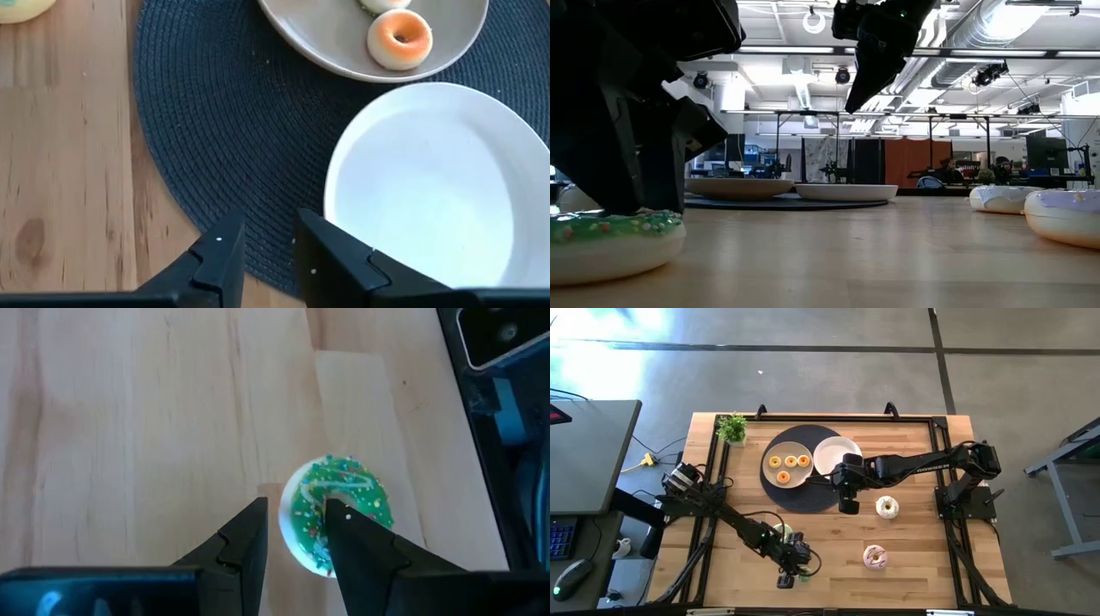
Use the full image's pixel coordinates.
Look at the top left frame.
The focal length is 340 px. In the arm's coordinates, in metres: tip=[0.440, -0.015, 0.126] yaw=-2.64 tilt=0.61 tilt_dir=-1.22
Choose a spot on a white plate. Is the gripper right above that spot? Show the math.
White plate: at (442, 195)
Going straight down, the gripper lands at: (239, 234)
Gap right in the picture ≈ 0.158 m
Gap up in the picture ≈ 0.031 m
Picture right, in the arm's axes = (cos(yaw), sin(yaw)) = (cos(-2.64), sin(-2.64)) = (-0.877, -0.481)
Picture up, in the arm's axes = (-sin(yaw), cos(yaw)) = (0.481, -0.877)
Move = gap right × picture right + gap up × picture up = 0.158 × (-0.877, -0.481) + 0.031 × (0.481, -0.877) = (-0.124, -0.103) m
New position = tip + move = (0.440, -0.015) + (-0.124, -0.103) = (0.316, -0.118) m
Length of the move = √((-0.124)² + (-0.103)²) = 0.161 m
Lined up (within 0.02 m)? 0.161 ≥ 0.02, so no
